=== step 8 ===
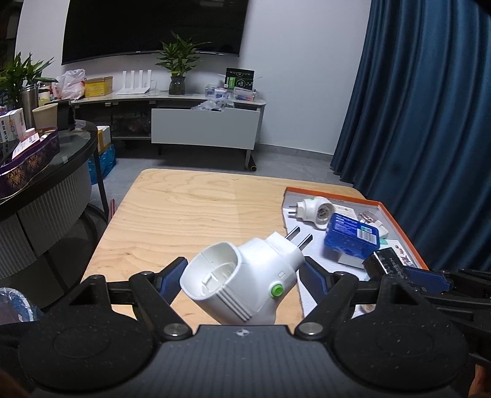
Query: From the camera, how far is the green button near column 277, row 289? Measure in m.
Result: About 0.117m
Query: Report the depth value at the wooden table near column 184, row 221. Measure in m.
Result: About 0.367m
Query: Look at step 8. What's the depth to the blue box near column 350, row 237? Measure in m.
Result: About 0.304m
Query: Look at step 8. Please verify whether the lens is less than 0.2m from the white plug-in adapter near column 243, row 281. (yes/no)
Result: Yes
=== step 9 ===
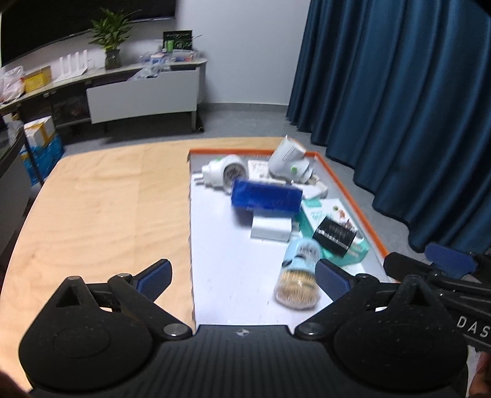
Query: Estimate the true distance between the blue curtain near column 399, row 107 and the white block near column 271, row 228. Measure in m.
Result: About 0.951m
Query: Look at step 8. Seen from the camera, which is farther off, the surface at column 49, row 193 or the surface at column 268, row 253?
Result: The surface at column 49, row 193
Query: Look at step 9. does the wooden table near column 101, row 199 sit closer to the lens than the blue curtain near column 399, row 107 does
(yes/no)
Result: Yes
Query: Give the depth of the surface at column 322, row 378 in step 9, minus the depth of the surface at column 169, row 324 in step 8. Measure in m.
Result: -0.023m
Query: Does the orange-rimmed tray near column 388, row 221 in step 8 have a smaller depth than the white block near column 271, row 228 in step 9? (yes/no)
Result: No
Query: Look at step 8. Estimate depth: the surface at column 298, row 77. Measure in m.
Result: About 1.390m
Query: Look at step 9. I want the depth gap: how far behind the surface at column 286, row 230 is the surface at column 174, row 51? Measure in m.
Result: About 0.788m
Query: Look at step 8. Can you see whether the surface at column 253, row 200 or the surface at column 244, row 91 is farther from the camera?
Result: The surface at column 244, row 91
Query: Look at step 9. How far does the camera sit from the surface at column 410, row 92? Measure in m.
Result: About 0.697m
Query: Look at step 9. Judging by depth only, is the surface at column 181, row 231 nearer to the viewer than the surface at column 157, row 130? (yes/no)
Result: Yes
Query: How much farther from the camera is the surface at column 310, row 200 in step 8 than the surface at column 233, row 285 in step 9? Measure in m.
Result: 0.162m
